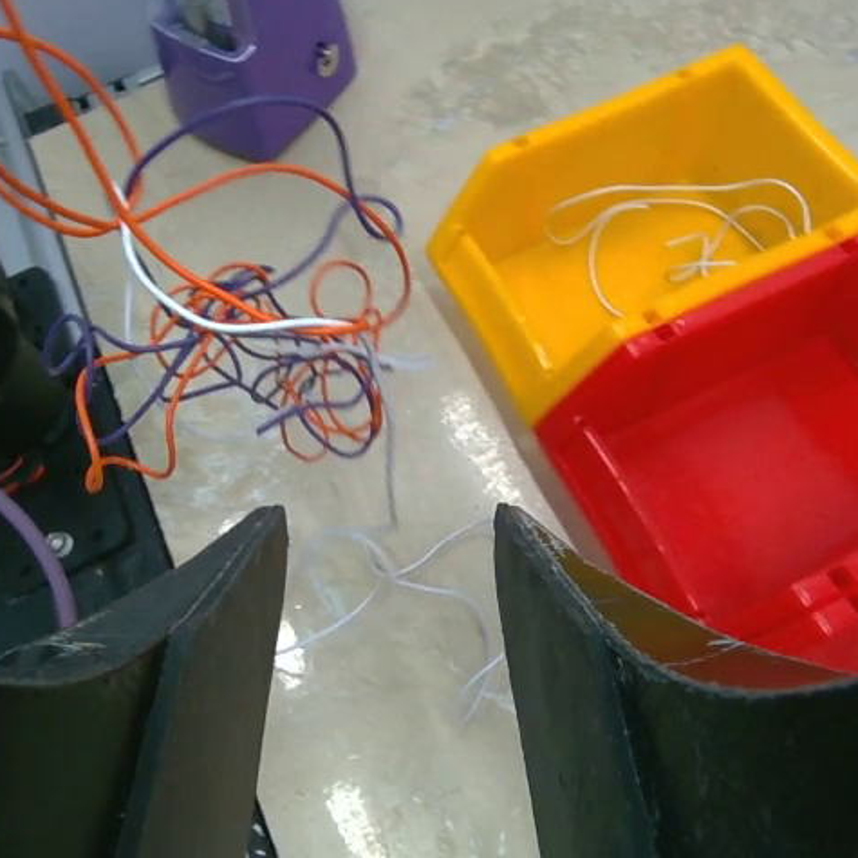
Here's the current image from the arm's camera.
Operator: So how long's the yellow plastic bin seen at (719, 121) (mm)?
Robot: 181 millimetres, roughly.
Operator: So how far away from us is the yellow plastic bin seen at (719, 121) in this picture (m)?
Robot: I'd estimate 0.360 metres.
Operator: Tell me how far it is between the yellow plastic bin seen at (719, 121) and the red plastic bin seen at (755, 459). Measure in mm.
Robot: Roughly 173 millimetres in a straight line.
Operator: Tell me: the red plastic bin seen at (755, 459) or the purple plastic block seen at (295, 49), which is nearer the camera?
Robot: I'd say the red plastic bin.
